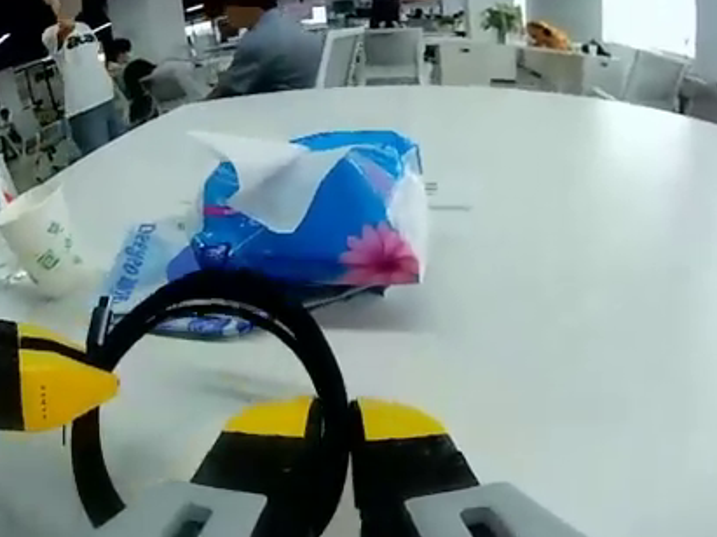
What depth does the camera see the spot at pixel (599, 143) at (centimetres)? 44.0 centimetres
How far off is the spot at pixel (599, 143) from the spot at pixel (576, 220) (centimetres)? 26.8 centimetres
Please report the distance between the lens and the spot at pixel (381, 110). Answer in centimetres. 60.4 centimetres
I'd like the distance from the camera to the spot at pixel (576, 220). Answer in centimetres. 28.1 centimetres
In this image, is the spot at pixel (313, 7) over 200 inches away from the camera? no
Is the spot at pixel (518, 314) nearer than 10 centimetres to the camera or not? no
